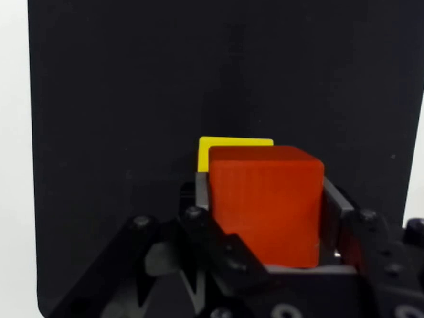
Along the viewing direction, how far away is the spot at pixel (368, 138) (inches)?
13.3 inches
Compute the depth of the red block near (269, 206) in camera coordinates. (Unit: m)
0.158 meters
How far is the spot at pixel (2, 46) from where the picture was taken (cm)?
32.5 centimeters
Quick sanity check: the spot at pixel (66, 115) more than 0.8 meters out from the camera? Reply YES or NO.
NO
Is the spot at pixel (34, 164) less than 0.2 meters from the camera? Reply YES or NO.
NO
